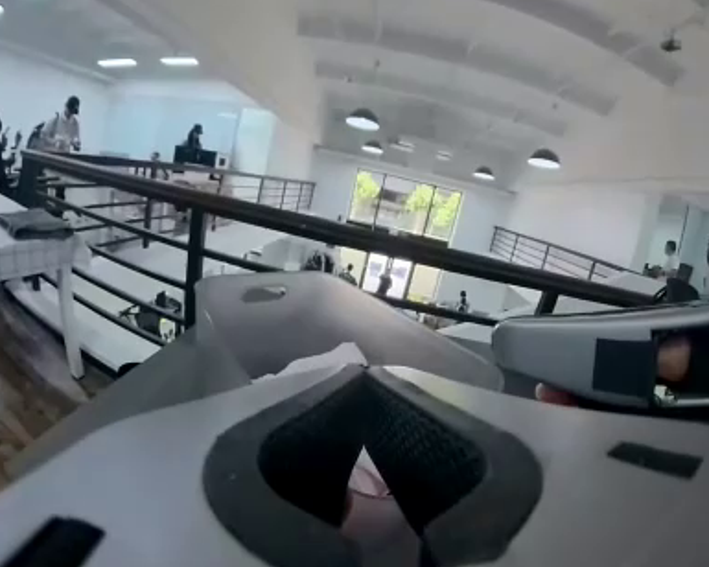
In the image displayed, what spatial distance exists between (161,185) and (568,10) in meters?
4.181

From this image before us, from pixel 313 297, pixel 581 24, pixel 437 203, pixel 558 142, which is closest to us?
pixel 313 297

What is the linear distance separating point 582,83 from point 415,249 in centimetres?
489.9

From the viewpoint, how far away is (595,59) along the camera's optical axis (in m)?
2.222

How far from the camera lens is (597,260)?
373.9cm

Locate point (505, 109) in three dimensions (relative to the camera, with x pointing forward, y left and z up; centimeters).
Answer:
(439.5, -304.6, 336.8)

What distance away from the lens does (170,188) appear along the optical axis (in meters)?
0.941

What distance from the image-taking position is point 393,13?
2.728m

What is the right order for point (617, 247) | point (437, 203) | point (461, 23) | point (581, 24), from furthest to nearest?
point (437, 203) > point (617, 247) > point (461, 23) > point (581, 24)

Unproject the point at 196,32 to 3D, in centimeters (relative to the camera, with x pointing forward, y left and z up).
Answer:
(177.4, 157.0, 231.9)

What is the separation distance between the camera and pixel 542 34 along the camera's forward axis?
7.253 ft

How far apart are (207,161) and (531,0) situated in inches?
192.47

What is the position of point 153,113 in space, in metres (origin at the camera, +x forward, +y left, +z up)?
(4.518, 4.419, 3.473)

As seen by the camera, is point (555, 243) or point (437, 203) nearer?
point (555, 243)

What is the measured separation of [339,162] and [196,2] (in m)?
5.740

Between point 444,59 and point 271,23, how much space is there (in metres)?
2.688

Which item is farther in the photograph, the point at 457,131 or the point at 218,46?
the point at 457,131

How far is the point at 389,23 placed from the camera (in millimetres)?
2962

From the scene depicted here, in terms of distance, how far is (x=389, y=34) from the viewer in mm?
3206

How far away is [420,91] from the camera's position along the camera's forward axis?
451.7 centimetres

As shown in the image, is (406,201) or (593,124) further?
(406,201)

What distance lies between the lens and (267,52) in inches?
119.13

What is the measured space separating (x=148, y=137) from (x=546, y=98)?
807.3 cm
